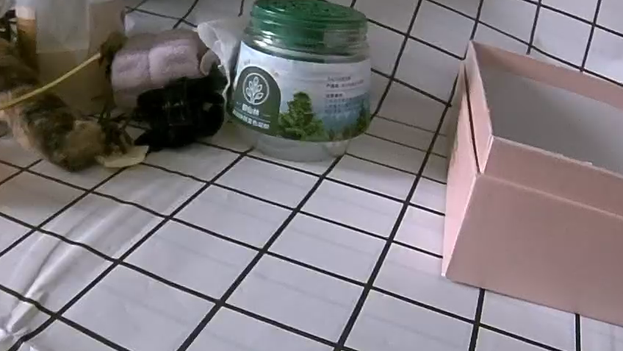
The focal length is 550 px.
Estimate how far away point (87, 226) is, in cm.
24.0
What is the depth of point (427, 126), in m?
0.37
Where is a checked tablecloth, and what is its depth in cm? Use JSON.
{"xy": [71, 274], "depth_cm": 21.1}
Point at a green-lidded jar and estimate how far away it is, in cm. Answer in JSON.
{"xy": [303, 79], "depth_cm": 27.5}
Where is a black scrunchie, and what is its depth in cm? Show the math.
Location: (181, 112)
Edges: (142, 127), (224, 97)
Span in the image = √((224 − 142)² + (127 − 97)²) = 87 px
Physical span ≈ 5.0 cm
Distance = focal length × physical span / span in the image = 550 × 5.0 / 87 = 31.6 cm
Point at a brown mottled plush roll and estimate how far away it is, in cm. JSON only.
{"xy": [34, 105], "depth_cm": 27.0}
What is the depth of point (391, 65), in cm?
38.4
